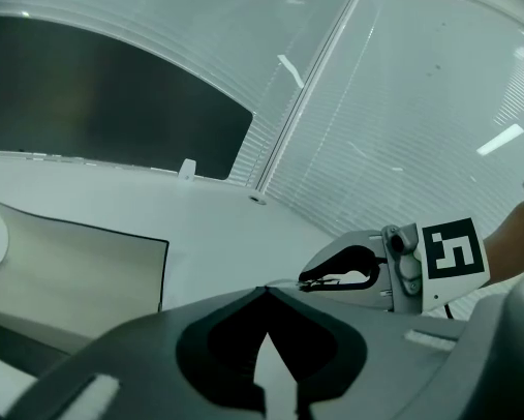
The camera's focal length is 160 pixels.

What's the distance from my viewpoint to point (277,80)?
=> 0.460 m
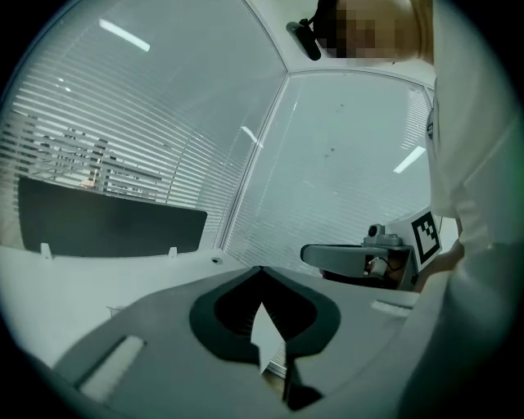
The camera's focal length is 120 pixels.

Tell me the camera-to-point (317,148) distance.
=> 0.629 m
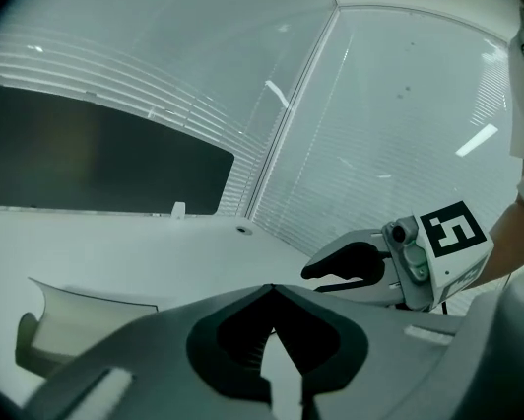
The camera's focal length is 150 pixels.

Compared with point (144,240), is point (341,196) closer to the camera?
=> no
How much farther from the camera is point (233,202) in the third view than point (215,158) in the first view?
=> 0.162 m
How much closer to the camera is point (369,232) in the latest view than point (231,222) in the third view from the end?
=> 0.147 m
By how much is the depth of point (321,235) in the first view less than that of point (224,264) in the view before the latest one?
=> 0.140 m
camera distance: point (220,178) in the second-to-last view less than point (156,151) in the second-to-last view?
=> no
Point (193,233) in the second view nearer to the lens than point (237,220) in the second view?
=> yes
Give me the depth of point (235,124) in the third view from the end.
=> 0.422 m
